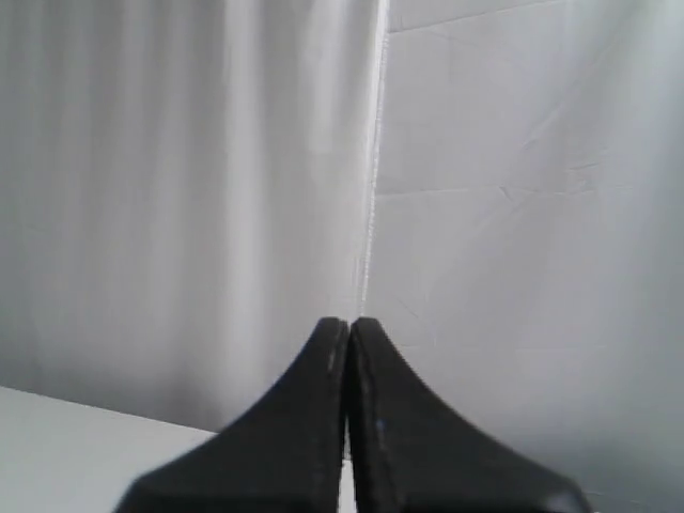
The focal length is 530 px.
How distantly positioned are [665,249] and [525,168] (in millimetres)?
203

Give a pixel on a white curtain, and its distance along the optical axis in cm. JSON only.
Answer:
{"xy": [182, 193], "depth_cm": 95.8}

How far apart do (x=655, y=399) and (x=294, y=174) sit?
60.9 centimetres

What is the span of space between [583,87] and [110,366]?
94.2cm

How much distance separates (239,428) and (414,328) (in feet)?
2.498

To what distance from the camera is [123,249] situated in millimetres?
1010

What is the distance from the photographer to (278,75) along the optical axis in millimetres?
871

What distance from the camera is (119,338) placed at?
101.7 cm

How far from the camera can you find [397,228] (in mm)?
819

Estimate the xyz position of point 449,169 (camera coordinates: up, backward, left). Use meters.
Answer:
(0.099, -0.786, -0.162)

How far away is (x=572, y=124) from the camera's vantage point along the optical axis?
0.717 meters

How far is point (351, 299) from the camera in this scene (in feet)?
2.785

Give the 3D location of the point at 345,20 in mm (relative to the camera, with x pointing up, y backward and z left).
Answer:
(335, -823, -8)

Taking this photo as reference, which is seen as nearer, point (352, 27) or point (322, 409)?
point (322, 409)

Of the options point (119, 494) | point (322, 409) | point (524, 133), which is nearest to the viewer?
point (322, 409)

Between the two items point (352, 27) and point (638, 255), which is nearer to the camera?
point (638, 255)

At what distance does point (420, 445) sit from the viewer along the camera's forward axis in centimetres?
6.6

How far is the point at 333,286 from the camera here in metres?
0.859
